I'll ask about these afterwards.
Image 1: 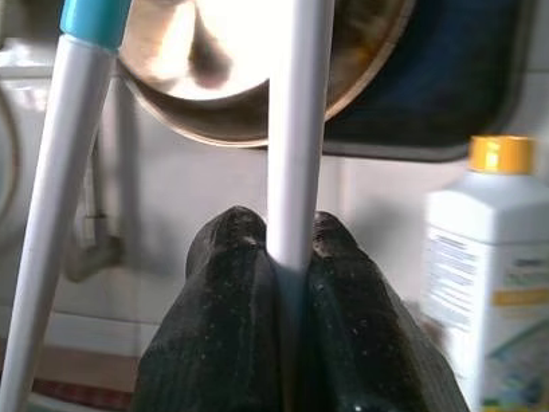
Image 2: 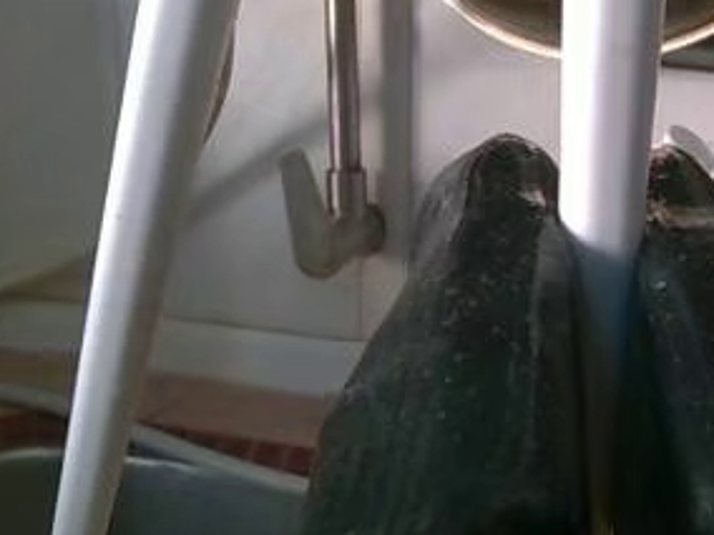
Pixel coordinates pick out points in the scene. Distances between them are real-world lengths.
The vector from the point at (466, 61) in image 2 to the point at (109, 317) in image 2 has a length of 47 centimetres.
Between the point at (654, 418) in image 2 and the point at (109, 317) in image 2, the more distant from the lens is the point at (109, 317) in image 2.
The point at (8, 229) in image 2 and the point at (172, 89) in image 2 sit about 64 centimetres from each other.
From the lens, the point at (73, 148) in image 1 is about 7 centimetres away.
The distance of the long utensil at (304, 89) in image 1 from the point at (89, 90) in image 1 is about 3 centimetres.
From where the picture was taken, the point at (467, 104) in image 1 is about 39 centimetres away.
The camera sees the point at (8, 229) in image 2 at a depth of 68 centimetres.
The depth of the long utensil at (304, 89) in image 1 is 8 centimetres.
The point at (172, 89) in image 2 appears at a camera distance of 8 centimetres.
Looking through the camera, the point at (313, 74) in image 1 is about 8 centimetres away.
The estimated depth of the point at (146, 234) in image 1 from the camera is 50 centimetres.
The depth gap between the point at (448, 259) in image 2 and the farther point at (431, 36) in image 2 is 47 centimetres.
